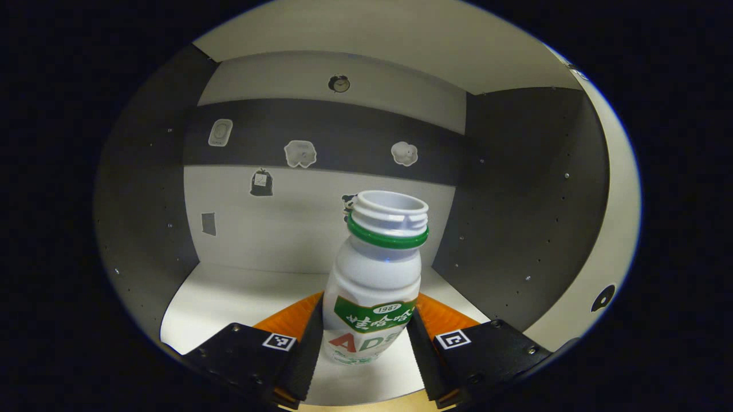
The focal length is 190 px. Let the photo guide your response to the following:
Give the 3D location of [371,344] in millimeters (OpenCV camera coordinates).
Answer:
(5, 105, 92)

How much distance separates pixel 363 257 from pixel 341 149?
208 mm

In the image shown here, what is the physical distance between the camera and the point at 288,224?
0.891 ft

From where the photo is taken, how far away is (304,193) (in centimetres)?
26.0

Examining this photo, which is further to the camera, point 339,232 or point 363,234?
point 339,232

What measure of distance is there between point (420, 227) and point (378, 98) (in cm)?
24.8

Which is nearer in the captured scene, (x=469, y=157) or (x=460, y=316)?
(x=460, y=316)

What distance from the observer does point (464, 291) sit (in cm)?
27.0

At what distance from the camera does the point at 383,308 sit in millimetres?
78

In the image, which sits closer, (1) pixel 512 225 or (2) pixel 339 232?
(1) pixel 512 225

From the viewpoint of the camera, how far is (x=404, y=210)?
7.6 centimetres

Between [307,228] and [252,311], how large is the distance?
0.585ft

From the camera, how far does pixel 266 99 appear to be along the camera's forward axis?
0.622ft

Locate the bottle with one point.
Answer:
[375, 274]

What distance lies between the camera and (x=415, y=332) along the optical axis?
0.08 m

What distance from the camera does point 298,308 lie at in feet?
0.34

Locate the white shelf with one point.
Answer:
(229, 297)

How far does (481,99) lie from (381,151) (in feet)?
0.79

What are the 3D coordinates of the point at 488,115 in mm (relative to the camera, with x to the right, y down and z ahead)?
(217, -184, 225)
